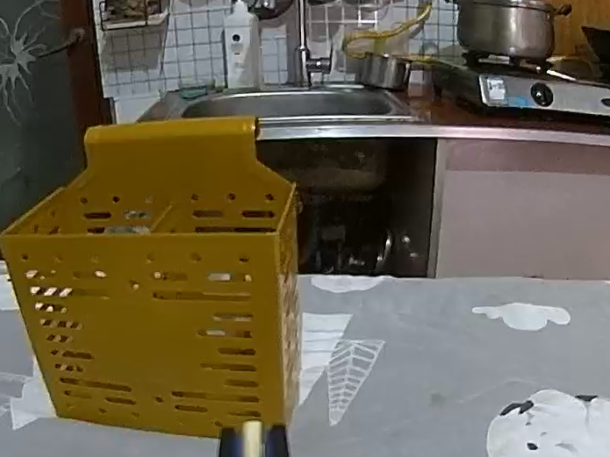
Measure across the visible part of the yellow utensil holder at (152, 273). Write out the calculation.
Physical span ≈ 18.2 cm
Opposite edges: (144, 124), (153, 430)
Span in the image = √((153 − 144)² + (430 − 124)²) = 306 px
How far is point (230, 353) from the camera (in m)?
0.28
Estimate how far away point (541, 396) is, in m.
0.31
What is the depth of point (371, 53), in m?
1.33
